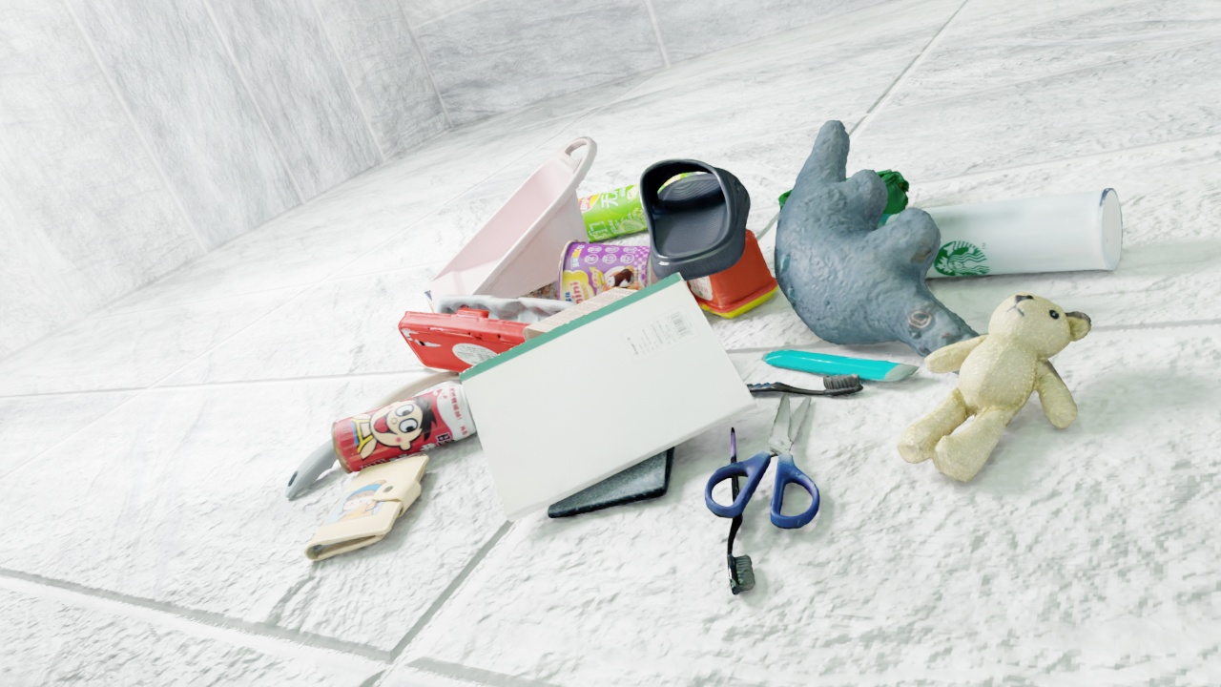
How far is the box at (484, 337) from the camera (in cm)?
93.2
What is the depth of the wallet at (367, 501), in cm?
77.1
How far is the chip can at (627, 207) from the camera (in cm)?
127.4
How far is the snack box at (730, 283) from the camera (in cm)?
91.2
